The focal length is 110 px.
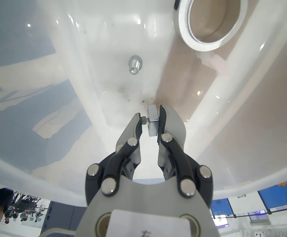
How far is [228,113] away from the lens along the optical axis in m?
0.17

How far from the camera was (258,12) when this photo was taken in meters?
0.08

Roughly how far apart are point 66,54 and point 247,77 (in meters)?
0.19

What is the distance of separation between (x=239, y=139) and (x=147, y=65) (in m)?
0.18

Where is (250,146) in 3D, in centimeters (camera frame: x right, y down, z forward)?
(14.1, 4.6, 14.3)

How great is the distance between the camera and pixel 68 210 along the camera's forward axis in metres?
2.85

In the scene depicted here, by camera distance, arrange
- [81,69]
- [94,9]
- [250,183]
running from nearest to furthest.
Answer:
[94,9] < [81,69] < [250,183]

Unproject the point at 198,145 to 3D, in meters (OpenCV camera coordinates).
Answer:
(0.114, 0.072, 0.238)

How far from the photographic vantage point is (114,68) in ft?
0.33

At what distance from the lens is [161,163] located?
3.67 inches

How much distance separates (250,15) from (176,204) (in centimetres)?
14.8

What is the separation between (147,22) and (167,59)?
34 millimetres

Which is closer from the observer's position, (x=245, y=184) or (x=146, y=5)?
(x=146, y=5)

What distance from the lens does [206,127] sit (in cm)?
19.2

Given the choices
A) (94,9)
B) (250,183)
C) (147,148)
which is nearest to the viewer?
(94,9)

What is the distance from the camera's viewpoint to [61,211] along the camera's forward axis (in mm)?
2876

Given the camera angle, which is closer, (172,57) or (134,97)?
(172,57)

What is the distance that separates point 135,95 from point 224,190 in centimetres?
15.8

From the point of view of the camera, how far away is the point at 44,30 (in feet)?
0.24

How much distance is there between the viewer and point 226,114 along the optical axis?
17.1 cm

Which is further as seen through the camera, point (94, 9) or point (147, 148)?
point (147, 148)

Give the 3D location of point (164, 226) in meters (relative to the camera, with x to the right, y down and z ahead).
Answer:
(0.007, 0.049, 0.043)

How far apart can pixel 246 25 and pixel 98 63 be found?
13.3 centimetres
